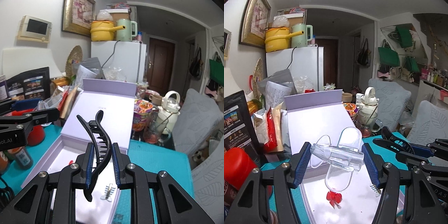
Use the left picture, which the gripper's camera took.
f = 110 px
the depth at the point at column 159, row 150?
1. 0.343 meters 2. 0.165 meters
1

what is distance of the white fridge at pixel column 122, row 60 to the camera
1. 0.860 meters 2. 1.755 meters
1

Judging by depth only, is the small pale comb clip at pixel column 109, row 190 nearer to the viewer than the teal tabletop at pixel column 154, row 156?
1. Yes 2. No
1

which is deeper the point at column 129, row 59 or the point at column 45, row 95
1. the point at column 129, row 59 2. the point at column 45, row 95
1

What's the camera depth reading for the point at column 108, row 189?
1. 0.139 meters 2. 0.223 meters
2

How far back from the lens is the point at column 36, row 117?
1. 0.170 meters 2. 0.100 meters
2

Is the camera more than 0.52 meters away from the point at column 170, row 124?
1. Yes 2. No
2

